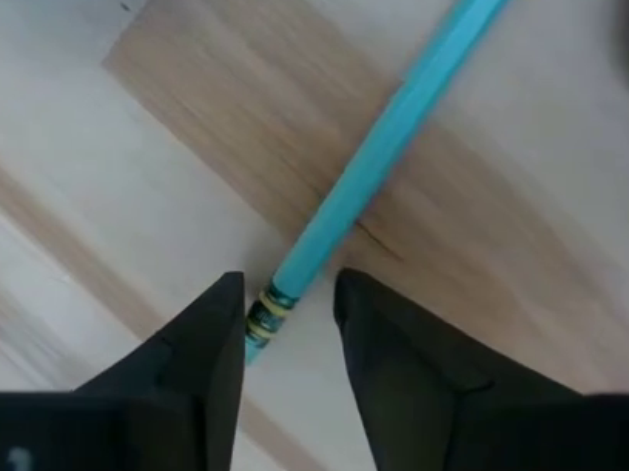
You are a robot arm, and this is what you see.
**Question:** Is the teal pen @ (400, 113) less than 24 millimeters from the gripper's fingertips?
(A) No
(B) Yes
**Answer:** (A) No

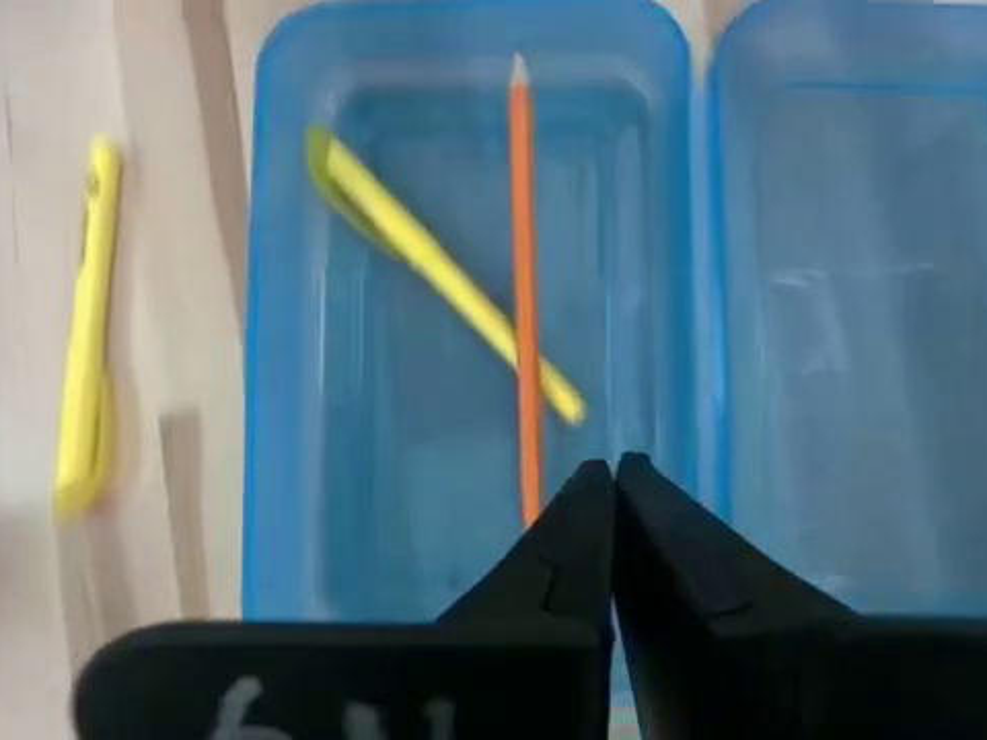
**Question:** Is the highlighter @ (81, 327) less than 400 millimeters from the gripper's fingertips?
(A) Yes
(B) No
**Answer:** (A) Yes

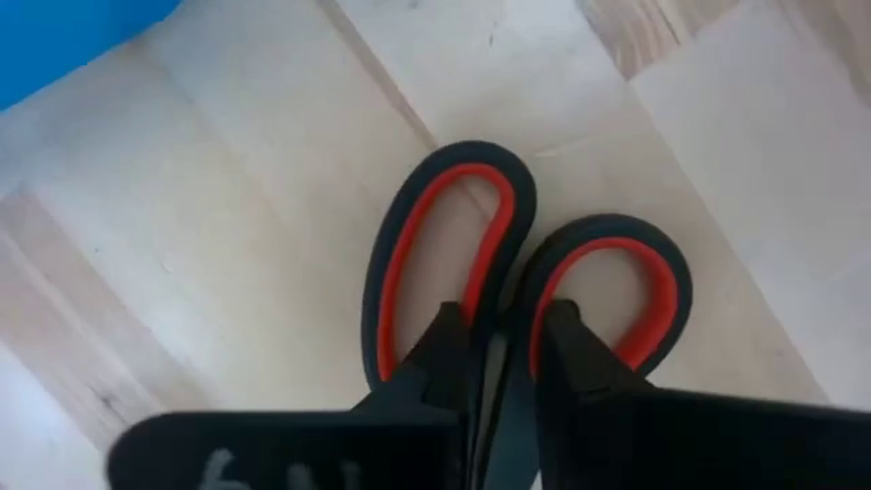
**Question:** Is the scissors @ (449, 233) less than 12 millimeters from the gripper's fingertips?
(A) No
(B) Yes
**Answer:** (A) No

